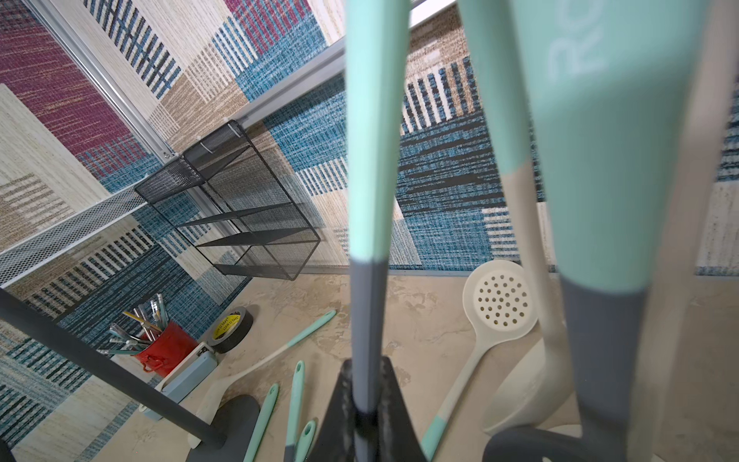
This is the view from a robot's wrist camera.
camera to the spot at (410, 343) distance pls approx. 16.2 inches
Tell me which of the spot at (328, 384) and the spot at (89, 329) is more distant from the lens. the spot at (89, 329)
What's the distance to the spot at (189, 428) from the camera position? approx. 15.3 inches
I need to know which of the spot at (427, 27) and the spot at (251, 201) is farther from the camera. the spot at (251, 201)
